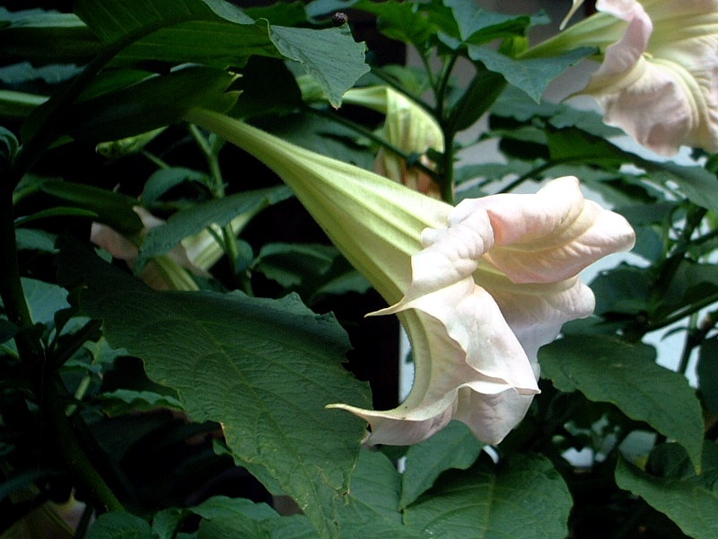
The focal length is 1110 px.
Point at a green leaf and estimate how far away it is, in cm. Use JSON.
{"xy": [151, 103], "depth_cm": 60.8}
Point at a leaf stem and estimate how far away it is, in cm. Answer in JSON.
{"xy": [74, 446], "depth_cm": 63.8}
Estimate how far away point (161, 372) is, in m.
0.514
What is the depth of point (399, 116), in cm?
95.5
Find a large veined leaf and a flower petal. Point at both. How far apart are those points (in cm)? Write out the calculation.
Large veined leaf: pixel (626, 384), depth: about 72.1 cm
Flower petal: pixel (455, 368), depth: about 51.5 cm
Difference across the image: about 13.2 cm
Depth difference = 72.1 - 51.5 = 20.6 cm
Total distance = sqrt(difference across the image^2 + depth difference^2) = sqrt(13.2^2 + 20.6^2) = 24.5 cm
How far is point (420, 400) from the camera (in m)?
0.520
